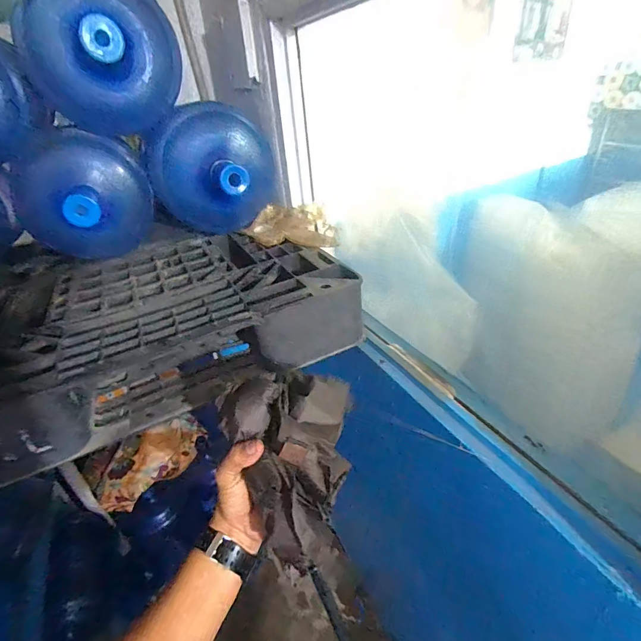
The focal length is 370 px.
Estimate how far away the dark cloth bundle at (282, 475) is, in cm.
39.6
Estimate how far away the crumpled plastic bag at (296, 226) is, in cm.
81.9
